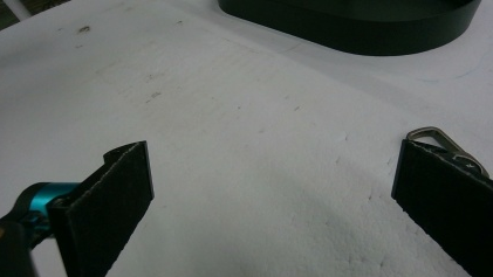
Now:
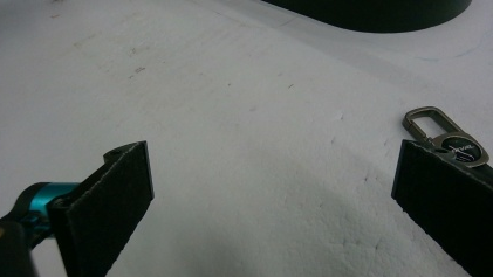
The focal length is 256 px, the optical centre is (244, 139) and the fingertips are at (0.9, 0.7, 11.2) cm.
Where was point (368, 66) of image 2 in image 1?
[370, 88]
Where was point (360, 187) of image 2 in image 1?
[364, 205]
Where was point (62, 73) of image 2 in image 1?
[85, 98]
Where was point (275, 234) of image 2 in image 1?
[284, 251]
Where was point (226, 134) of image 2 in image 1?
[236, 155]
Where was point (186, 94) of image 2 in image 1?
[199, 117]
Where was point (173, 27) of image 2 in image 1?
[187, 54]
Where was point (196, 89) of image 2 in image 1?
[208, 112]
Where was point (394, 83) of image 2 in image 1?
[395, 104]
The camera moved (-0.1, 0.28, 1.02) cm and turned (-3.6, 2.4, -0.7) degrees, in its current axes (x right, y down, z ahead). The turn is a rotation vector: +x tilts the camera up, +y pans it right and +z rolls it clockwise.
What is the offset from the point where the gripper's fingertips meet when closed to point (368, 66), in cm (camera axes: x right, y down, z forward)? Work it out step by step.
Same point in image 1: (370, 88)
Lens distortion: small
Corrected for the turn = (370, 88) rotated by (3.6, -2.4, 0.7) degrees = (359, 74)
Parallax in x = 359 − 368 = -9 px, too small to triangulate
Depth ≈ 17.9 cm
Right of the camera = (x − centre x) × depth ÷ focal length = (368 − 244) × 17.9 ÷ 256 = 8.7 cm
Down from the camera = (y − centre y) × depth ÷ focal length = (66 − 139) × 17.9 ÷ 256 = -5.1 cm
Offset = (right, down, depth) − fingertips = (8.7, -5.1, 17.9) − (0.9, 0.7, 11.2) = (7.8, -5.8, 6.7) cm
Between the fingers? no
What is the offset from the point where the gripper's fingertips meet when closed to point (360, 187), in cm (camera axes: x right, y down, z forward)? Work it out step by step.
Same point in image 1: (364, 205)
Lens distortion: small
Corrected for the turn = (364, 205) rotated by (3.6, -2.4, 0.7) degrees = (349, 188)
Parallax in x = 349 − 360 = -11 px
Pixels from centre = 349 − 244 = 105 px
Depth = (focal length × move right − pixels from centre × move ahead) ÷ parallax = (256 × (-0.1) − 105 × 1.02) ÷ (-11) = (-25.6 − 107.1) ÷ (-11) = -132.7 ÷ (-11) = 12.1 cm
Right of the camera = (x − centre x) × depth ÷ focal length = (360 − 244) × 12.1 ÷ 256 = 5.5 cm
Down from the camera = (y − centre y) × depth ÷ focal length = (187 − 139) × 12.1 ÷ 256 = 2.3 cm
Offset = (right, down, depth) − fingertips = (5.5, 2.3, 12.1) − (0.9, 0.7, 11.2) = (4.6, 1.6, 0.9) cm
Between the fingers? maybe
